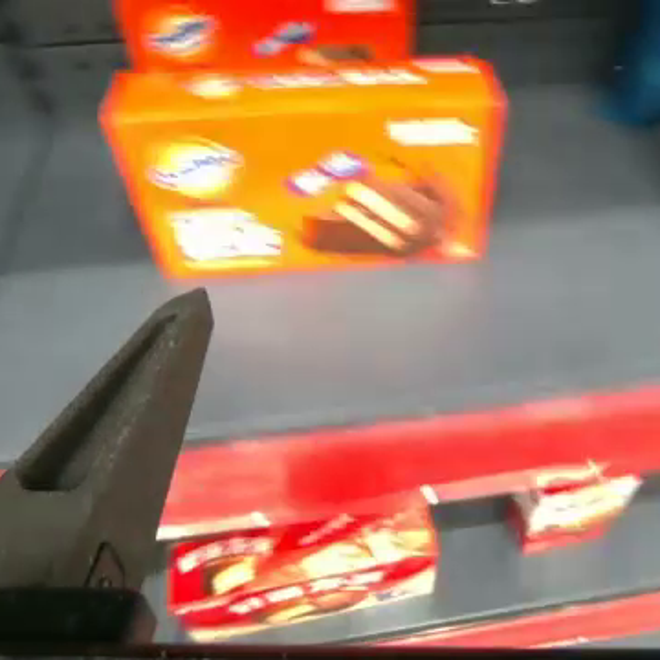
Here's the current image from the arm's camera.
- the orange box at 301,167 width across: 4.0 inches
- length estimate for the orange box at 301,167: 7.1 inches
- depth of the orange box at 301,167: 11.5 inches
